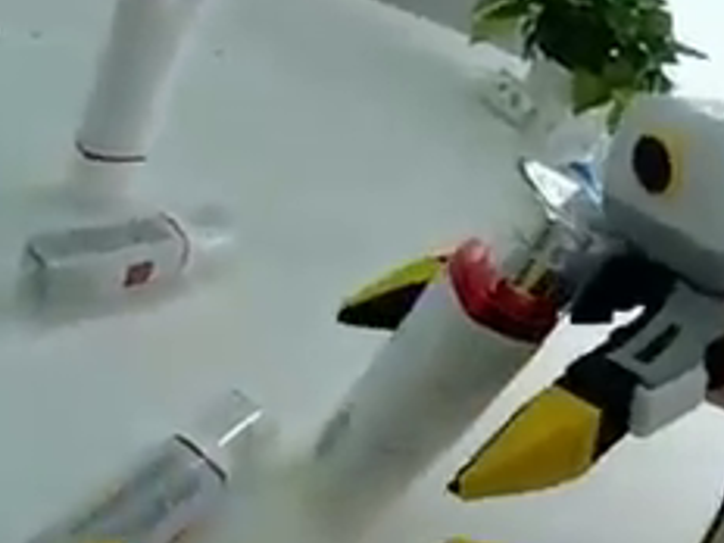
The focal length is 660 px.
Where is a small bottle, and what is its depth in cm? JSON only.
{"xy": [92, 263], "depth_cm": 29.5}
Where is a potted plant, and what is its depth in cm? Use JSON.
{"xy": [591, 20], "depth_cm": 91.7}
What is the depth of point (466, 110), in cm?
93.5
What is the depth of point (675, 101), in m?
0.218
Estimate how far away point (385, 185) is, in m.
0.570
